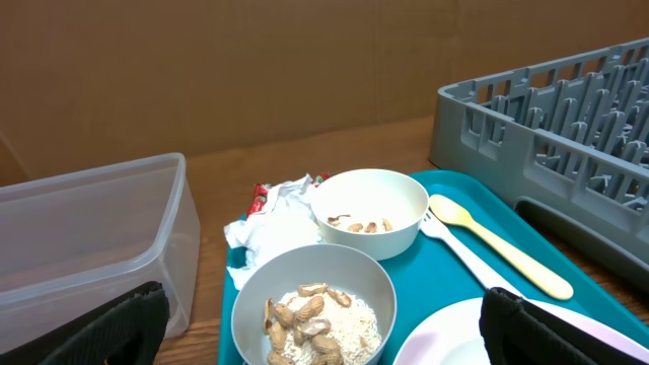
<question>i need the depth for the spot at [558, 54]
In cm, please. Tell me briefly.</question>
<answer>The spot at [558, 54] is at a depth of 62.0cm.</answer>
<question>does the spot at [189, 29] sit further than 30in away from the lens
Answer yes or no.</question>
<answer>No.</answer>
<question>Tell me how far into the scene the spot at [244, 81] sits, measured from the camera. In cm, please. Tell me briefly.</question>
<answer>In this image, the depth of the spot at [244, 81] is roughly 55.9cm.</answer>
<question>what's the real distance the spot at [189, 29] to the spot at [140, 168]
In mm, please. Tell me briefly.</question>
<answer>The spot at [189, 29] and the spot at [140, 168] sit about 266mm from each other.</answer>
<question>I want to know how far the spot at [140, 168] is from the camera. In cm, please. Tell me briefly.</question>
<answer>The spot at [140, 168] appears at a camera distance of 36.2cm.</answer>
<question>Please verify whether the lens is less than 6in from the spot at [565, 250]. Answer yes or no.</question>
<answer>No.</answer>
